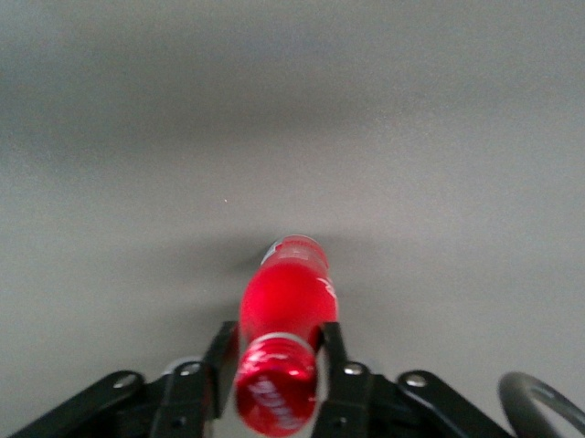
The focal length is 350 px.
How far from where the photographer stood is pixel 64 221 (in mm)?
277

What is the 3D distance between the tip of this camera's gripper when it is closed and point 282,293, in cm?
2.1

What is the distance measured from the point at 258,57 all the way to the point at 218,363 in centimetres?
22.4

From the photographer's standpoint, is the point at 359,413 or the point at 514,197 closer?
the point at 359,413

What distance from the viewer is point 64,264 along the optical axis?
0.281m

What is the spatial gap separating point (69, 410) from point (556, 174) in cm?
33.9

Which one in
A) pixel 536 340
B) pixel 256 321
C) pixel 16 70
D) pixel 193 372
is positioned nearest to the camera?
pixel 193 372

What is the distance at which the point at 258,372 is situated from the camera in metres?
0.116

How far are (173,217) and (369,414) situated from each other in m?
0.234

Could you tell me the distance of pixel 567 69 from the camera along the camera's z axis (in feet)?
0.888

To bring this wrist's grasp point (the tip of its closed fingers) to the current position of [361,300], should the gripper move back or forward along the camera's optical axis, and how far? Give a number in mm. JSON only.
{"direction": "forward", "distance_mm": 134}

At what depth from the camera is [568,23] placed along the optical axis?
26.7cm

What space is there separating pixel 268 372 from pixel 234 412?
21.9 cm

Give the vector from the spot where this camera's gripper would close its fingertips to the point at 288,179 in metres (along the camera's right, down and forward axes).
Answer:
(0.003, -0.085, 0.122)

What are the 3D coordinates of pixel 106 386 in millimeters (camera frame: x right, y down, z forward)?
(-55, 49, 101)

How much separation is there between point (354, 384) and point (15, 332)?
0.314 metres

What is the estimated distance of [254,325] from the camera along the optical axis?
0.469 feet

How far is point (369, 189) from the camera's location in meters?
0.279

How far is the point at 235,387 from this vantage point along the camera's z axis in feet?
0.390

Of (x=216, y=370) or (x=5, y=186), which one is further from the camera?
(x=5, y=186)

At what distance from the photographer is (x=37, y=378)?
29.1cm

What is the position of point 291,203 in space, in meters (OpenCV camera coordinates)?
(-0.004, -0.013, 0.279)

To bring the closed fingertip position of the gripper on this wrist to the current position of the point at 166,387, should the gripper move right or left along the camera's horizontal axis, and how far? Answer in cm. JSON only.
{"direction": "left", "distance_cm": 2.8}

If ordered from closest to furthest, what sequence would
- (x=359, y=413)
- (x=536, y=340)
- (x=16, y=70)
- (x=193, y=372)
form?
(x=359, y=413), (x=193, y=372), (x=16, y=70), (x=536, y=340)

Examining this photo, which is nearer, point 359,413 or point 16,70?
point 359,413

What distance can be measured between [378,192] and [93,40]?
0.246 metres

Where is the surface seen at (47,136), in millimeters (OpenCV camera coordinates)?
(-192, -64, 270)
